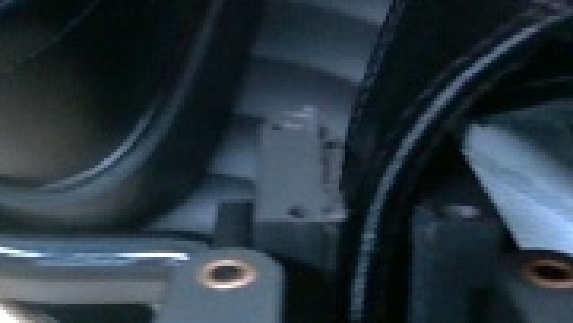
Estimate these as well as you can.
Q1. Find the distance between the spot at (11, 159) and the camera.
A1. 6.0 in.

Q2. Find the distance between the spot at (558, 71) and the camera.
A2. 3.2 in.

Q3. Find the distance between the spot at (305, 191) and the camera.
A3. 3.3 in.

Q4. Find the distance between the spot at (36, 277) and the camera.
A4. 7.4 in.

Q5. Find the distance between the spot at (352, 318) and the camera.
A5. 3.3 in.

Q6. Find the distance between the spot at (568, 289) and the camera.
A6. 2.7 in.

